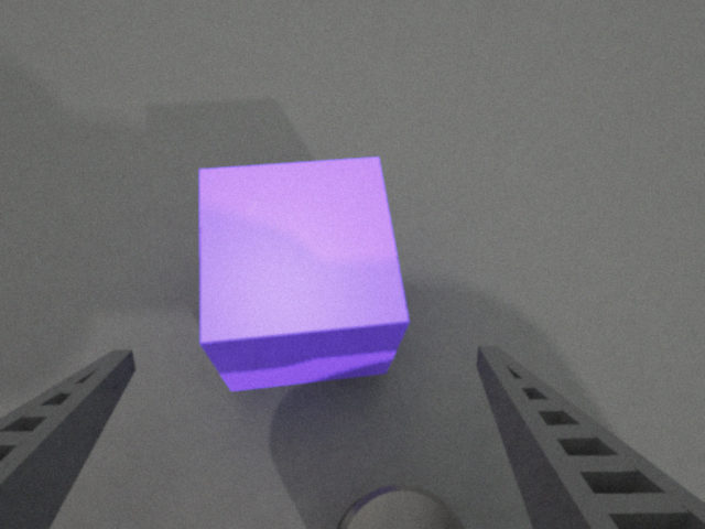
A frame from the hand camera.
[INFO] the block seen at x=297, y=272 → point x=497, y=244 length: 0.09 metres
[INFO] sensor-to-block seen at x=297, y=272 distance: 0.12 metres
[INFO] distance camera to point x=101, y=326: 0.16 metres
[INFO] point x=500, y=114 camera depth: 0.21 metres
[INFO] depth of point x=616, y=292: 0.17 metres
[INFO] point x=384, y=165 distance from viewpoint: 0.19 metres
